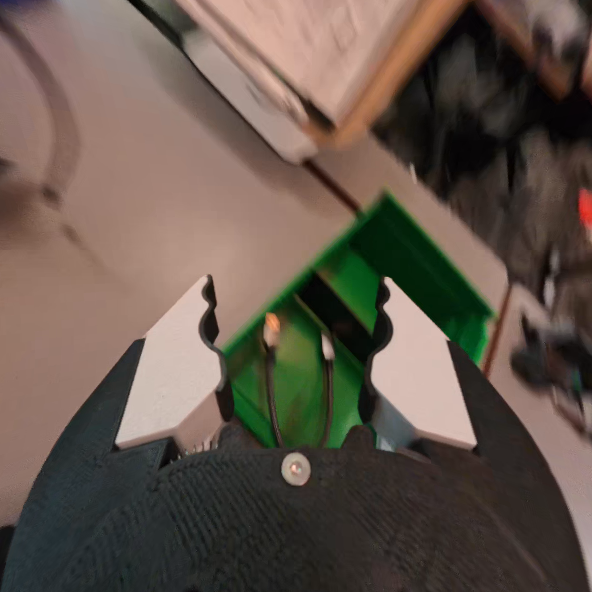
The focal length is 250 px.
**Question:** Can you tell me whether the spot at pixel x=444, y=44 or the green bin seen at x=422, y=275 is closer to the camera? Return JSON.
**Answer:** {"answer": "green bin seen at x=422, y=275"}

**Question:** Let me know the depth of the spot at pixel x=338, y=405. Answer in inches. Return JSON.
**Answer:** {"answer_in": 12.6}

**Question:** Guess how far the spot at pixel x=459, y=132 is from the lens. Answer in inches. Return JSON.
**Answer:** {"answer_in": 61.7}

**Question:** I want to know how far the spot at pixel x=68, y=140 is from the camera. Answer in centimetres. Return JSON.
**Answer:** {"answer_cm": 29.2}

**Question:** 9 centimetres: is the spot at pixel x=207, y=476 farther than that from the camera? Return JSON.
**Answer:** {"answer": false}

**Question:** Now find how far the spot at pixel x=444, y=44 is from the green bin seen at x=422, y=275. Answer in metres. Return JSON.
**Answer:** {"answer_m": 1.610}

